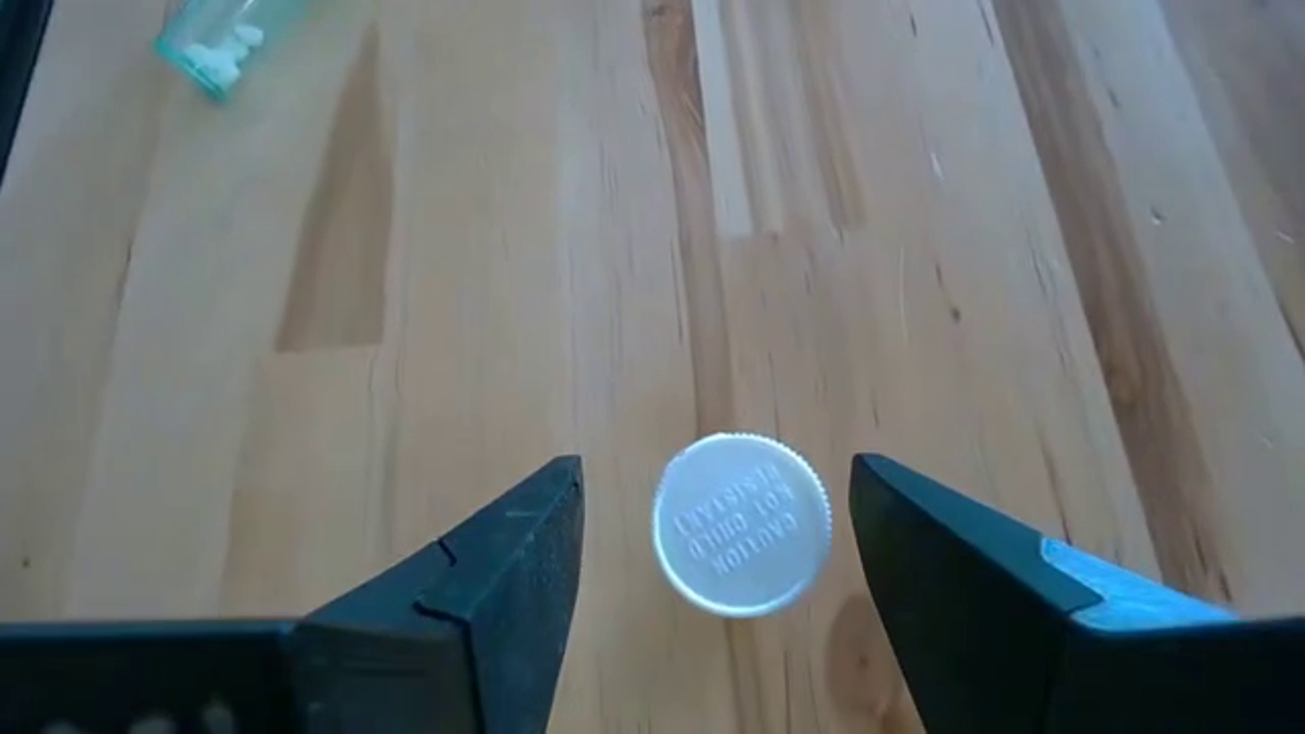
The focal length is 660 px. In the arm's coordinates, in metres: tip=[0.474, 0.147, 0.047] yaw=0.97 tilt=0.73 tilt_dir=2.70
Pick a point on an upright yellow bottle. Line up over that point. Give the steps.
Upright yellow bottle: pixel (745, 525)
Going straight down, the gripper lands at: (729, 478)
Gap right in the picture ≈ 0.003 m
Gap up in the picture ≈ -0.009 m
Picture right, in the arm's axes = (cos(yaw), sin(yaw)) = (cos(0.97), sin(0.97)) = (0.565, 0.825)
Picture up, in the arm's axes = (-sin(yaw), cos(yaw)) = (-0.825, 0.565)
Move = gap right × picture right + gap up × picture up = 0.003 × (0.565, 0.825) + (-0.009) × (-0.825, 0.565) = (0.009, -0.003) m
Target = tip + move = (0.474, 0.147) + (0.009, -0.003) = (0.483, 0.144) m
Length of the move = √(0.009² + (-0.003)²) = 0.009 m
Lined up already (within 0.02 m)? 0.009 < 0.02, so yes
